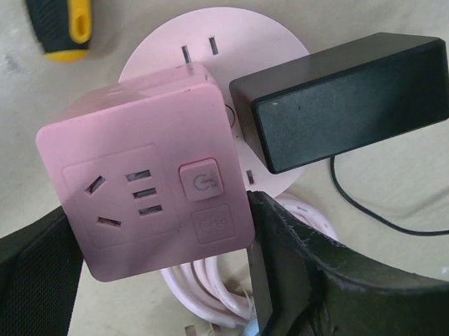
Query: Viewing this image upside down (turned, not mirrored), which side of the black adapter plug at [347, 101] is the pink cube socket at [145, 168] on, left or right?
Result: Right.
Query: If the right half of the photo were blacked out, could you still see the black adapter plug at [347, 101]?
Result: No.
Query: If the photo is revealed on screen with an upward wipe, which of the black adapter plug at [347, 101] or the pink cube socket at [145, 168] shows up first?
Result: The pink cube socket.
